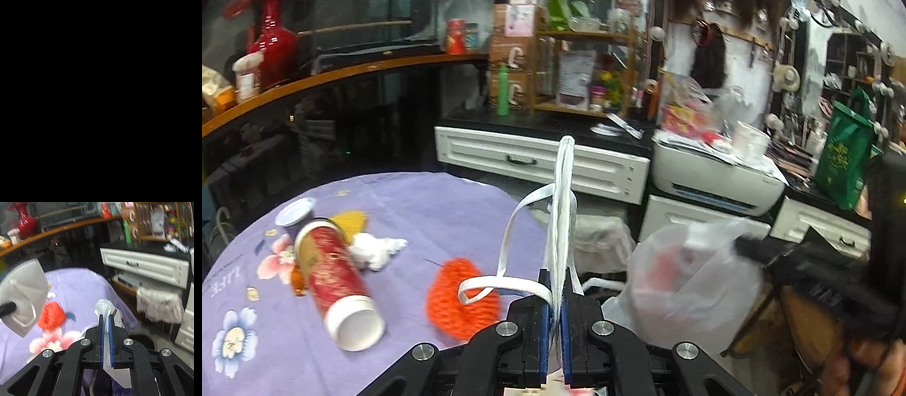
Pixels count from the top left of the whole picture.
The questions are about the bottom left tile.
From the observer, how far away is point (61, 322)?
341mm

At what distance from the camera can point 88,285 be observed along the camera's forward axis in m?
0.500

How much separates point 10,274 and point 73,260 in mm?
1748

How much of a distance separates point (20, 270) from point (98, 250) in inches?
65.56

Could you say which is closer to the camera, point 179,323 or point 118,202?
point 179,323

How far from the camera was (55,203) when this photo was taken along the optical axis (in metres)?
0.953

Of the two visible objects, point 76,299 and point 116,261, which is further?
point 116,261

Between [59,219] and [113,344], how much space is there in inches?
45.11

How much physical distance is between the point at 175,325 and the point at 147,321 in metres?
0.397

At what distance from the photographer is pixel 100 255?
5.565 feet

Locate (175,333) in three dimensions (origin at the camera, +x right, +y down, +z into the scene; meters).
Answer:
(0.577, 0.277, 0.755)

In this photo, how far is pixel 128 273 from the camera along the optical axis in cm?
111.4

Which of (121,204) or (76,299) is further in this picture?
(121,204)

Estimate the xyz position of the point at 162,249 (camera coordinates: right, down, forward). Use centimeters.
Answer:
(38.8, -28.5, 60.1)

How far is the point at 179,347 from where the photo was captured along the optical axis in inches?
30.58

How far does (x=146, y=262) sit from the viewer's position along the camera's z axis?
688 mm

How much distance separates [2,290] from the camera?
0.154 meters
